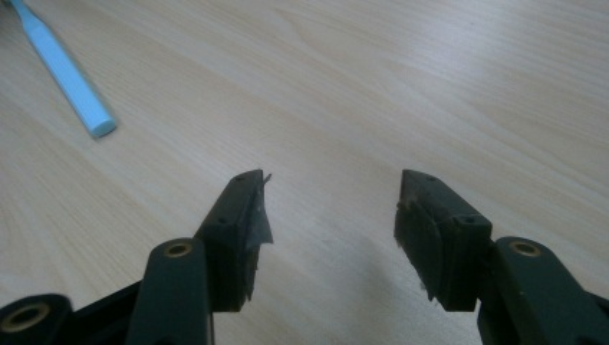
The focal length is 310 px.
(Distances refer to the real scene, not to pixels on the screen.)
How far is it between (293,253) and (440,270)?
73 millimetres

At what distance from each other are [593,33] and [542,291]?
0.795 ft

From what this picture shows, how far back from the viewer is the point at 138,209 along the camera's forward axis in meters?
0.144

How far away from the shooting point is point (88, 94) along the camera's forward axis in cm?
16.9

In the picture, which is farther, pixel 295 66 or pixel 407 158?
pixel 295 66

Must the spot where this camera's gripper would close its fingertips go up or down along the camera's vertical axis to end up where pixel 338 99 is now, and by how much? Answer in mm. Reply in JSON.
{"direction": "up", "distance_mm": 48}

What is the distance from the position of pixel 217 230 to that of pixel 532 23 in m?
0.253

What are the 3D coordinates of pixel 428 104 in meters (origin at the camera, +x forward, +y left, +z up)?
(0.176, -0.070, 0.038)

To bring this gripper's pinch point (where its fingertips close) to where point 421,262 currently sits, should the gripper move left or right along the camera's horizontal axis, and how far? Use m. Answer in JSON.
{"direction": "right", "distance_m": 0.022}

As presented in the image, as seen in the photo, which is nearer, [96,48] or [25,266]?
[25,266]

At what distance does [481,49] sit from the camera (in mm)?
198

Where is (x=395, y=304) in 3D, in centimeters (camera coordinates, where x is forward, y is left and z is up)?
(12.5, -3.7, -5.3)

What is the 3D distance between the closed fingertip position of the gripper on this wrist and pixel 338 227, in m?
0.034

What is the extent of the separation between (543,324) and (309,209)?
0.103m

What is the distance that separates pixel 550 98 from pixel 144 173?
0.743 ft

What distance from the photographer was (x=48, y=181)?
0.494ft

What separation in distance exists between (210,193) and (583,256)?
0.552ft

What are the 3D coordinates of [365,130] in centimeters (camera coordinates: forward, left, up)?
(16.7, -3.3, 2.2)

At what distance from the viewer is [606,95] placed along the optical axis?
7.08 inches

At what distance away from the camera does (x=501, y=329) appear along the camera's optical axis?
61 millimetres

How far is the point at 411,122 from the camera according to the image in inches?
6.68

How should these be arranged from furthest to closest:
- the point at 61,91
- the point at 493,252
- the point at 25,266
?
the point at 61,91, the point at 25,266, the point at 493,252

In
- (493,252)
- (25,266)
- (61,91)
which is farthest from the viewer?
(61,91)

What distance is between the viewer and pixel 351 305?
0.125m

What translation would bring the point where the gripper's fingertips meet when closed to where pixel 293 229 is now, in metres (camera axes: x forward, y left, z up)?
(0.028, 0.013, -0.019)

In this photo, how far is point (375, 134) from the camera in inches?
6.52

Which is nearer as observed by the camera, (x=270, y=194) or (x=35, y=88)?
(x=270, y=194)
